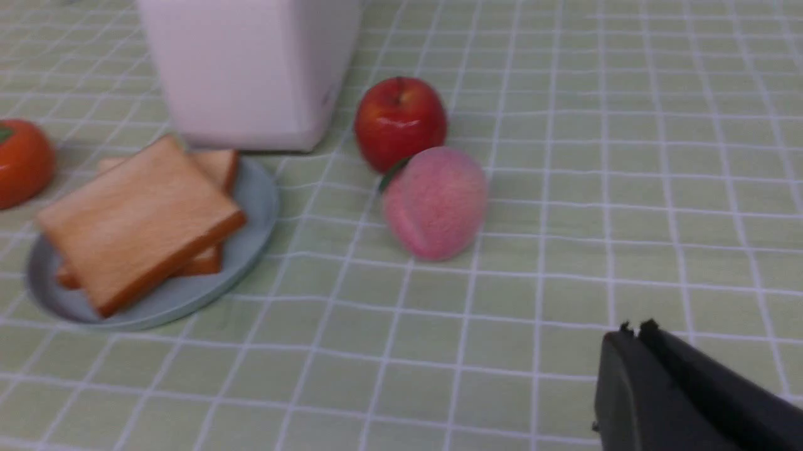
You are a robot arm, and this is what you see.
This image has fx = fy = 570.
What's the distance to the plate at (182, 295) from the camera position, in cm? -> 42.6
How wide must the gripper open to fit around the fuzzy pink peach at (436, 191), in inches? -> 3.1
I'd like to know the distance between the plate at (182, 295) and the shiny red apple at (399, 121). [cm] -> 21.3
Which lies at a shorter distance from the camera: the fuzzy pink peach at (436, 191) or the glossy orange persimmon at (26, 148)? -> fuzzy pink peach
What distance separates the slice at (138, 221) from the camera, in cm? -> 43.3
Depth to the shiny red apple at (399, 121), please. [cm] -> 45.5
